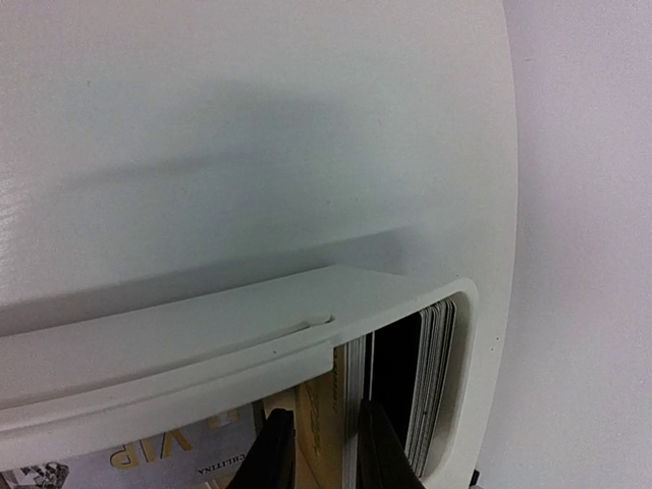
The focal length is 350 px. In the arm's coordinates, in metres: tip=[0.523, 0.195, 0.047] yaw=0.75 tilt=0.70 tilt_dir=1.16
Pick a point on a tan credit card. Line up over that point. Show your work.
Tan credit card: pixel (315, 433)
Spot straight below the gripper: (316, 423)
Offset right in the image ≈ 0.003 m
Offset up in the image ≈ -0.010 m
Image right, in the arm's axes = (cos(yaw), sin(yaw)) = (cos(0.75), sin(0.75)) = (0.732, 0.682)
Image up, in the arm's axes = (-sin(yaw), cos(yaw)) = (-0.682, 0.732)
Move = offset right * image right + offset up * image up = 0.003 * (0.732, 0.682) + (-0.010) * (-0.682, 0.732) = (0.009, -0.005) m
New position = tip + move = (0.523, 0.195) + (0.009, -0.005) = (0.532, 0.190) m
Length of the move = sqrt(0.009^2 + (-0.005)^2) = 0.010 m
Already lined up (within 0.02 m)? 0.010 < 0.02, so yes
